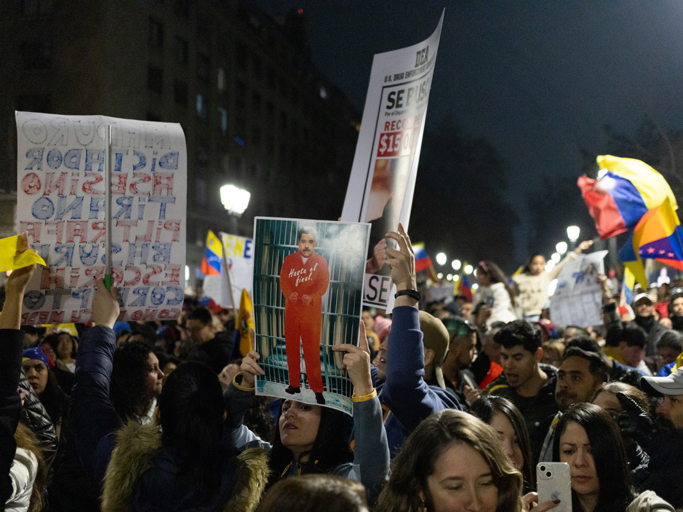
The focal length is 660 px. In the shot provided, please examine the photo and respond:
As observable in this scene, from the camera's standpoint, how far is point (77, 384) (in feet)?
9.37

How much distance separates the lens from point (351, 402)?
2.61 metres

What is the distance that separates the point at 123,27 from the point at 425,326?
25402 millimetres

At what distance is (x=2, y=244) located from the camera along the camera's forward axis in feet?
10.7

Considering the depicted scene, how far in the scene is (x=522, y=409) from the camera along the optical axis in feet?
14.7

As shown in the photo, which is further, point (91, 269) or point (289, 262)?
point (91, 269)

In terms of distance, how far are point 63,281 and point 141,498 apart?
163cm

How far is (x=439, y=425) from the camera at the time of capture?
219cm

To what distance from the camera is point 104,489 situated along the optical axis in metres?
2.41

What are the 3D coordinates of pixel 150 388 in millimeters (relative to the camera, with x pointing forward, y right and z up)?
(3642, -1052, -730)

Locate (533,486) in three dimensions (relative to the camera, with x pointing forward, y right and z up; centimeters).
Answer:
(303, 88, -106)

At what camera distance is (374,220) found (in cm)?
376

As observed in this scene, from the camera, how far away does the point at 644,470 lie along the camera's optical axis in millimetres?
3316

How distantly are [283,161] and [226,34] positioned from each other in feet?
36.2

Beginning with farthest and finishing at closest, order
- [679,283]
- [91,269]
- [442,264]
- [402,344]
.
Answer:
1. [442,264]
2. [679,283]
3. [91,269]
4. [402,344]

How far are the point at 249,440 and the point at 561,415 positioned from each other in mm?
1551

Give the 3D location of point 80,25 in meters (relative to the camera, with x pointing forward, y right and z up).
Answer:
(12.90, -5.08, 4.49)

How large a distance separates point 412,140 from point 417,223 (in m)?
45.5

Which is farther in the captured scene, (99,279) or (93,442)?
(99,279)

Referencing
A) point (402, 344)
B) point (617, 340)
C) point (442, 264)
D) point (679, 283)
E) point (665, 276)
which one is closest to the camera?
point (402, 344)

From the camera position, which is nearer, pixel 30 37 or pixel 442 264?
pixel 30 37

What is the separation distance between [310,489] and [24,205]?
105 inches

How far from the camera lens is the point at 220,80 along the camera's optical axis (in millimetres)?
38354
